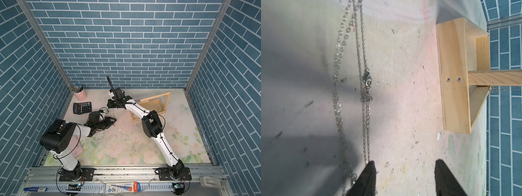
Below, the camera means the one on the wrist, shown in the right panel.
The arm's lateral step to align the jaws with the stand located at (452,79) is 6.7 cm to the right.
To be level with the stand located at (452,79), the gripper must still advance 12.3 cm.
